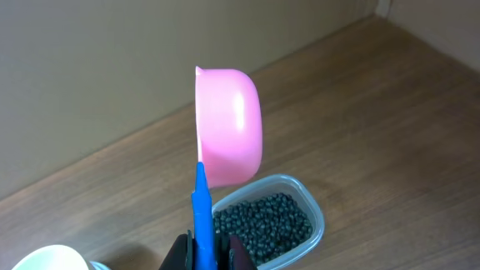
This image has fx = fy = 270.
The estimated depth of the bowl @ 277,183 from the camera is 411 mm.
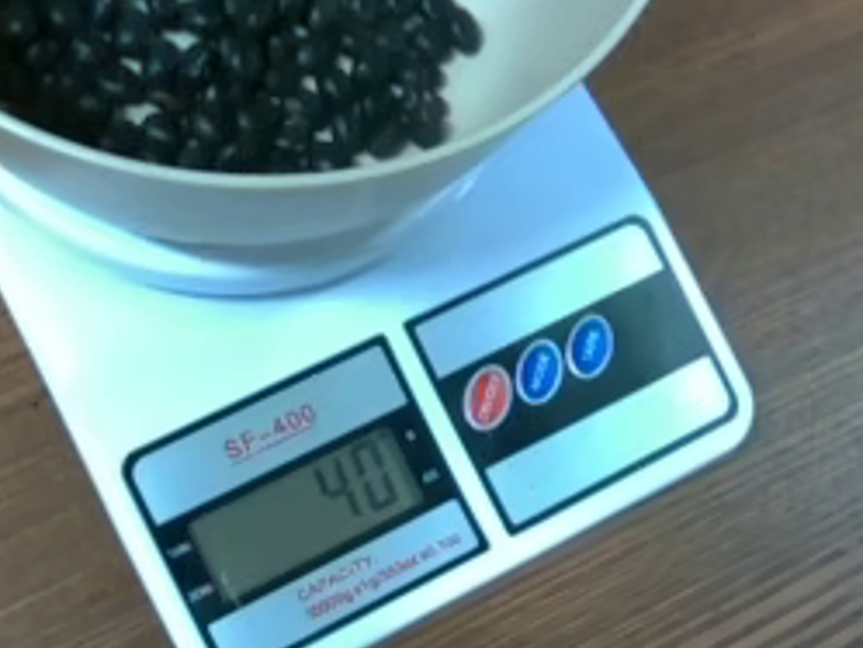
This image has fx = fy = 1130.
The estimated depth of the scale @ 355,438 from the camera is 256 mm.
